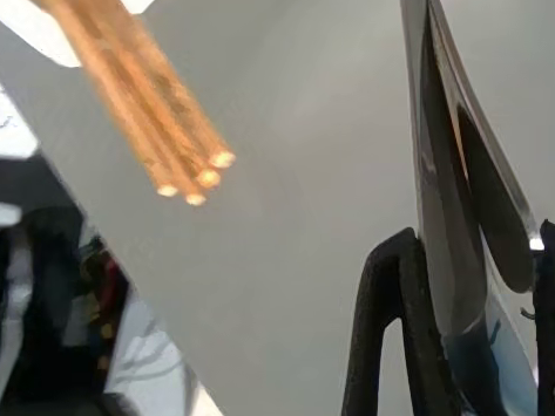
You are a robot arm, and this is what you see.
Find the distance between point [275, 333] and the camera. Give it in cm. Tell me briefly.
Depth: 22.5 cm.
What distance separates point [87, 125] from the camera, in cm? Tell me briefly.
Depth: 30.9 cm.
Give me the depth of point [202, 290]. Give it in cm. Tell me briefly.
24.8 cm from the camera.
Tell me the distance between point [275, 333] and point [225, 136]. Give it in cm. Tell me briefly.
Around 7.3 cm.
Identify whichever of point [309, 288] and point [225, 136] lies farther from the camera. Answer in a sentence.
Point [225, 136] is farther.
